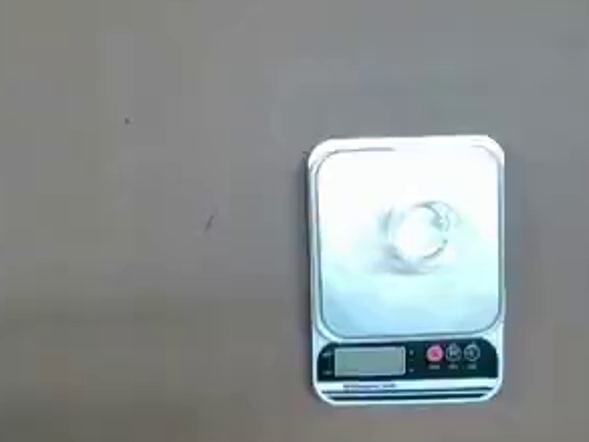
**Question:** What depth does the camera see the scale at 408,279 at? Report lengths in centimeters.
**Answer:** 58.2 cm

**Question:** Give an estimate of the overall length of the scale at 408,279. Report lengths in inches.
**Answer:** 7.9 in

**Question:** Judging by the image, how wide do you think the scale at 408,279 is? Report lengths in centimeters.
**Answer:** 14.3 cm

